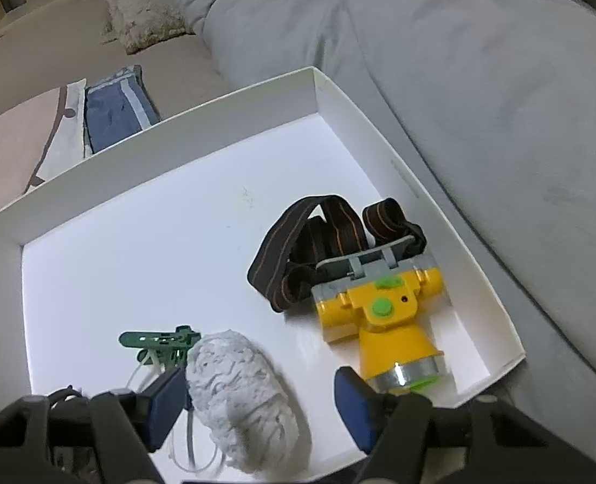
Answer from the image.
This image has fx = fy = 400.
depth of the white shallow box @ (x=3, y=279):
26.7 centimeters.
distance camera to the yellow headlamp @ (x=385, y=327):
19.6 centimeters.
the grey duvet @ (x=472, y=62) depth from viewpoint:
23.0 centimeters.
camera range to the point at (x=415, y=197):
24.7 centimeters.
nearer item, the point at (x=128, y=256) vs the point at (x=285, y=299):
The point at (x=285, y=299).
the grey fuzzy sock @ (x=244, y=406) z-depth:
18.9 centimeters.
